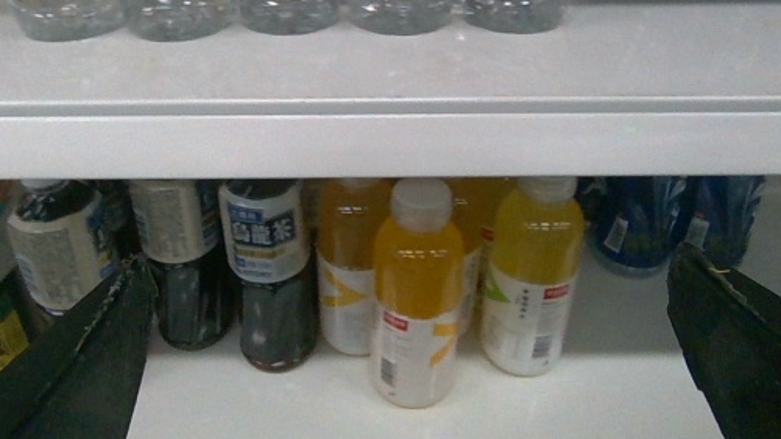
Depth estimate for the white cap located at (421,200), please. 41.0 centimetres.
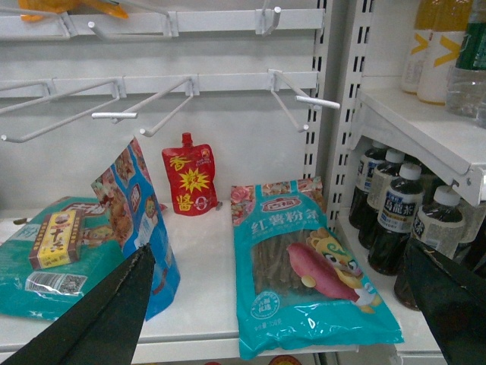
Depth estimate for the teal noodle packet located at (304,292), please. 41.0 centimetres.
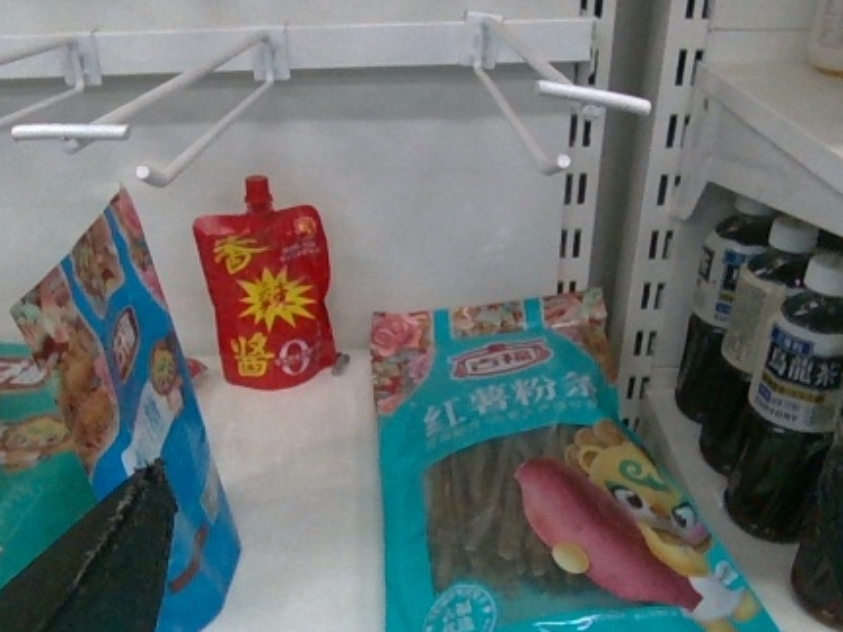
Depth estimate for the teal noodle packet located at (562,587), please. 41.1 centimetres.
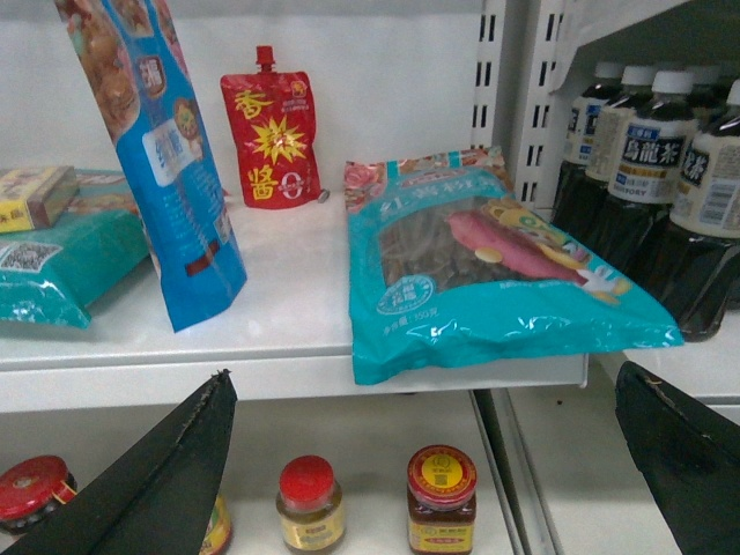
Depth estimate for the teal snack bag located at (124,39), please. 26.9 centimetres.
